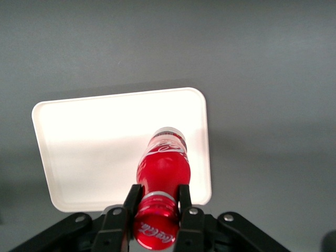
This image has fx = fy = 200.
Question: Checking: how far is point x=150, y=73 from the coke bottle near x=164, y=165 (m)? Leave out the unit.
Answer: 0.296

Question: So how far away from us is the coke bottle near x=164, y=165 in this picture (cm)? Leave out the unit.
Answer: 17.0

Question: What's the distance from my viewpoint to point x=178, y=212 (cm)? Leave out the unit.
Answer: 12.9

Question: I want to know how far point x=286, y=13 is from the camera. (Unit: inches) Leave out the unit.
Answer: 15.3

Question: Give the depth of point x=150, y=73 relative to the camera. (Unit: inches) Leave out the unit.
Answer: 16.8

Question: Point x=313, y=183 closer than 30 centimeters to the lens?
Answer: No

